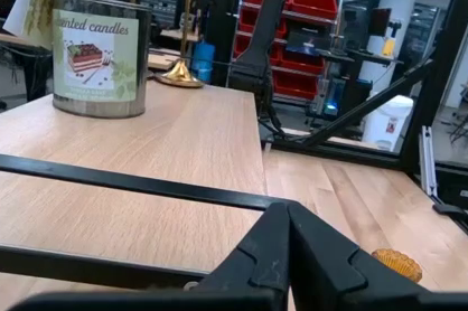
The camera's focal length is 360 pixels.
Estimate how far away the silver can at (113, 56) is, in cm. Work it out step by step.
True size ~ 7.1 cm
Endpoints: (53, 53), (146, 59)
Apparent size = sqrt((146 - 53)**2 + (59 - 53)**2) = 93 px
Depth = focal length * true size / apparent size = 360 * 7.1 / 93 = 27.5 cm
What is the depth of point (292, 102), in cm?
498.4
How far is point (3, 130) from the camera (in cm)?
24.1
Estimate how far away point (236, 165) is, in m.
0.250
